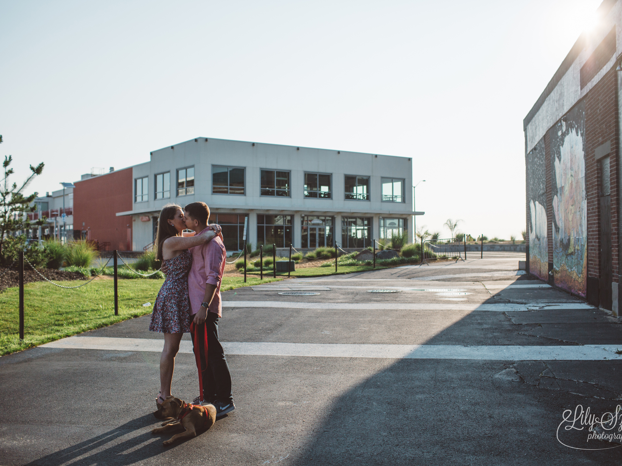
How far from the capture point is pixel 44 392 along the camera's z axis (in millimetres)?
4810

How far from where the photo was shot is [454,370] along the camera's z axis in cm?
532

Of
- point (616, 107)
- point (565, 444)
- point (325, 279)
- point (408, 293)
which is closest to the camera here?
point (565, 444)

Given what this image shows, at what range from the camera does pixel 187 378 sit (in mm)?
5224

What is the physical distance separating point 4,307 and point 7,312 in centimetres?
36

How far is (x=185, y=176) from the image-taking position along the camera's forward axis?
37.4 meters

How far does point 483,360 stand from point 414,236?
3899 cm

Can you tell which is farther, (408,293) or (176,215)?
(408,293)

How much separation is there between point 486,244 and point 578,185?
33473 mm

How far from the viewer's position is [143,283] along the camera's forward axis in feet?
46.6

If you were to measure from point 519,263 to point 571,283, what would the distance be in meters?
8.64

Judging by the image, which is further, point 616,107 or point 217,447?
point 616,107

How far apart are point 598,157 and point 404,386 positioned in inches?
279

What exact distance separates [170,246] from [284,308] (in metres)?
6.06

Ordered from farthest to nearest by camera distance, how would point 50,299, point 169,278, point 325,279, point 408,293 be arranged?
point 325,279, point 408,293, point 50,299, point 169,278

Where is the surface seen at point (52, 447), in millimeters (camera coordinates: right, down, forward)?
(-1922, 1596, 3557)

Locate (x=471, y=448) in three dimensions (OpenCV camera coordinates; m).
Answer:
(1.13, 1.52, 3.37)

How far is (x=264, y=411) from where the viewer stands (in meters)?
4.21

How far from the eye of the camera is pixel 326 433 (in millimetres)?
3697

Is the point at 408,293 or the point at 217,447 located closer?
the point at 217,447

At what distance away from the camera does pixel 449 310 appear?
31.4 ft

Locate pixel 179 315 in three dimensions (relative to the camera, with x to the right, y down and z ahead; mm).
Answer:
(-1134, 711, 4121)

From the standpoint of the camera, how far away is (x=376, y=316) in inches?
354
